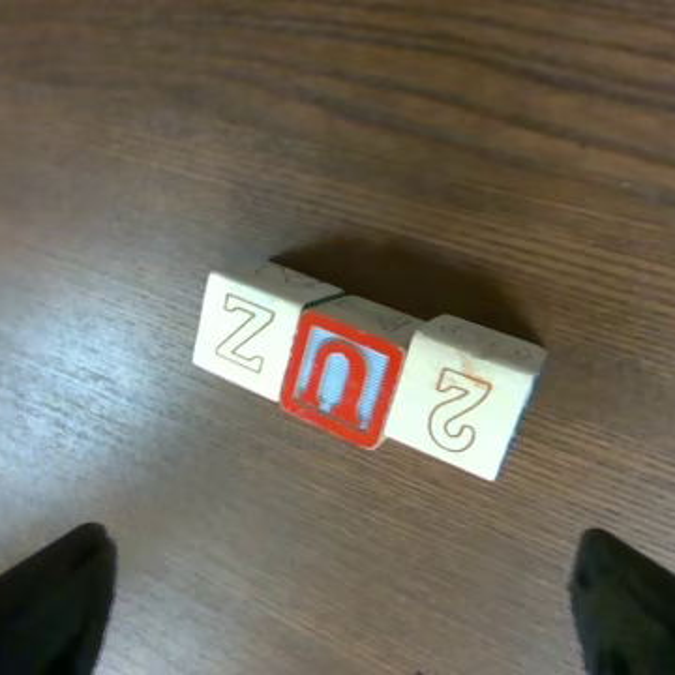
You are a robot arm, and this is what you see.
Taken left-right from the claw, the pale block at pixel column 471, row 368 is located 3.1cm right.
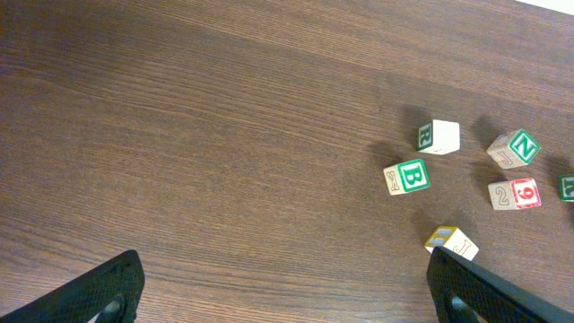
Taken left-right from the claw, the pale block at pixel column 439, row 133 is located 16.1cm right.
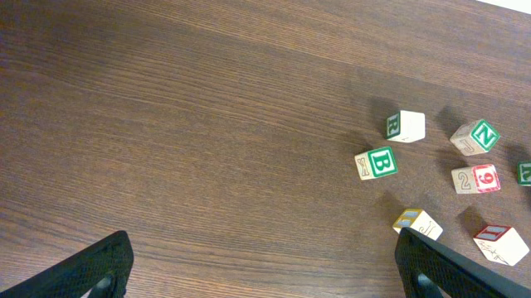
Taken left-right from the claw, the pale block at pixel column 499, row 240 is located 25.8cm right.
